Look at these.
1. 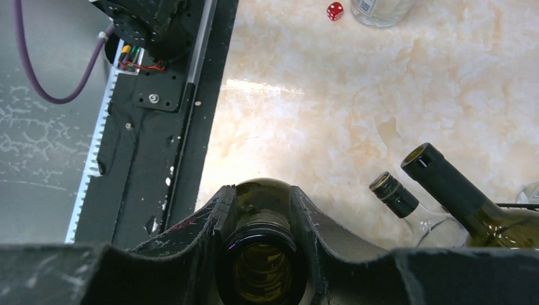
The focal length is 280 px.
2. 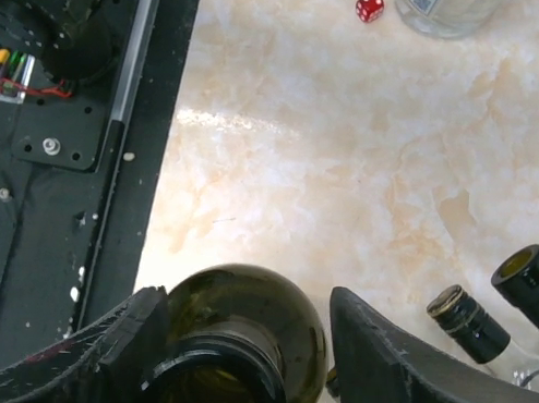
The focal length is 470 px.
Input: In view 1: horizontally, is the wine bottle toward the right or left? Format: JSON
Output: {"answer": "right"}
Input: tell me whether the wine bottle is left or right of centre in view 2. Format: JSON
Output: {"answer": "right"}
